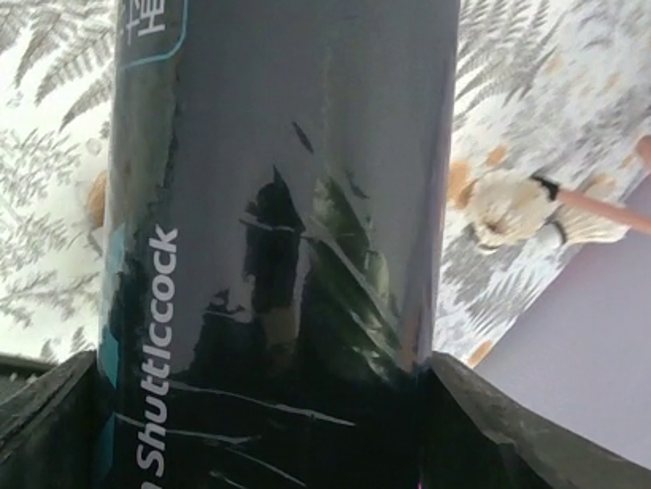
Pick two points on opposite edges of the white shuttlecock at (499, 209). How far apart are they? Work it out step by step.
True size ≈ 6.8 cm
Edge pixels: (471, 224), (544, 187)
Size in pixels = √((544 − 471)² + (224 − 187)²) = 82 px
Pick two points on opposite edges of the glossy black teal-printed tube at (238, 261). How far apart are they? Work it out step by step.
True size ≈ 5.8 cm
Edge pixels: (108, 254), (436, 274)
Size in pixels = √((436 − 108)² + (274 − 254)²) = 329 px
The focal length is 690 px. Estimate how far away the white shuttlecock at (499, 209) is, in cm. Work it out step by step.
Depth = focal length × true size / size in pixels = 690 × 6.8 / 82 = 57.2 cm
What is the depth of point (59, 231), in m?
0.346
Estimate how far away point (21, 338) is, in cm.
37.7
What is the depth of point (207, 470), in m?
0.108
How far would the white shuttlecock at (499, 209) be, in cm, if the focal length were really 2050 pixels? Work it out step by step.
Depth = focal length × true size / size in pixels = 2050 × 6.8 / 82 = 170.0 cm
